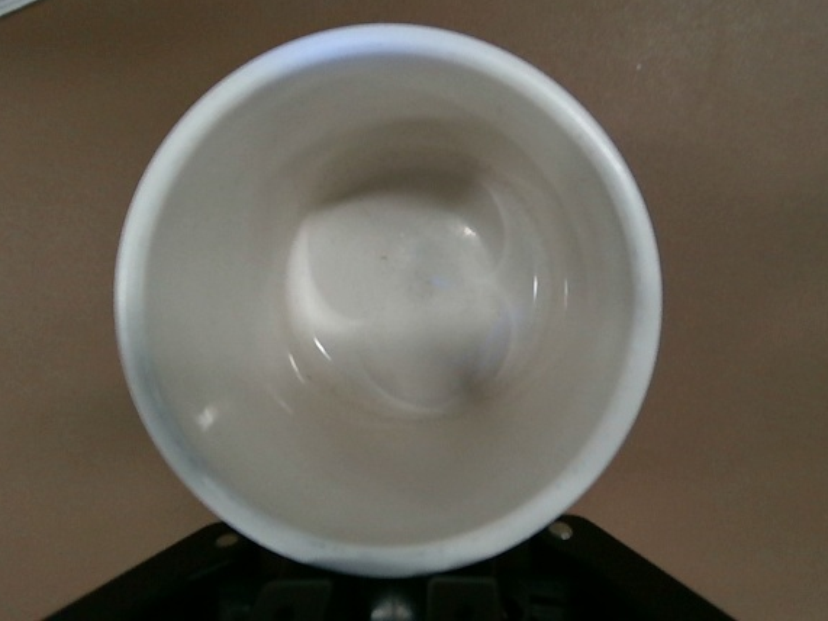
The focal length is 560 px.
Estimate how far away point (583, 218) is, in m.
0.125
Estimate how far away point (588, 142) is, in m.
0.106
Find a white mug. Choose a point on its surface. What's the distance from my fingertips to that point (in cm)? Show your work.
Where the fingertips would meet: at (405, 479), depth: about 16.4 cm
White mug: at (389, 286), depth: about 17.9 cm
Forward = object depth - fingertip depth = 17.9 - 16.4 = 1.5 cm
Right of the fingertips: about -0.6 cm
Down from the fingertips: about -5.6 cm
Straight-line distance = sqrt(forward^2 + right^2 + down^2) = sqrt(1.5^2 + (-0.6)^2 + (-5.6)^2) = 5.8 cm
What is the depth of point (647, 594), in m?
0.094
